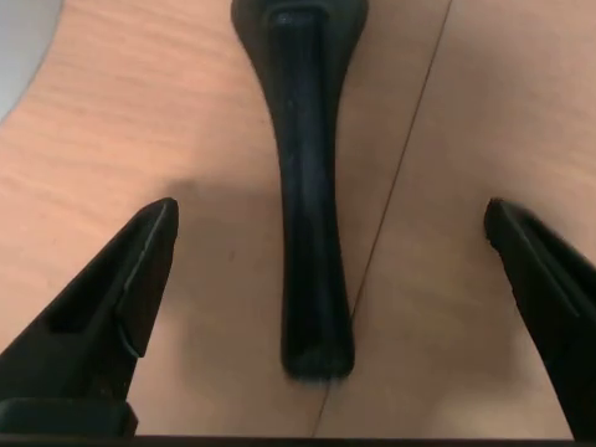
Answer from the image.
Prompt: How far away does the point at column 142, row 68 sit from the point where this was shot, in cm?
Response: 15.5 centimetres

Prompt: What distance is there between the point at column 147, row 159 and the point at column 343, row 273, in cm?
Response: 8.2 centimetres

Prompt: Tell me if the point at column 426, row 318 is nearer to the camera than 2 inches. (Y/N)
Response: N

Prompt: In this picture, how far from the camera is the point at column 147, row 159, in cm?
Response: 14.9 centimetres

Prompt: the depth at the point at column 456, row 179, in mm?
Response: 145 millimetres

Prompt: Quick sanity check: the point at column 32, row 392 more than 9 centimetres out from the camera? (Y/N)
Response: N

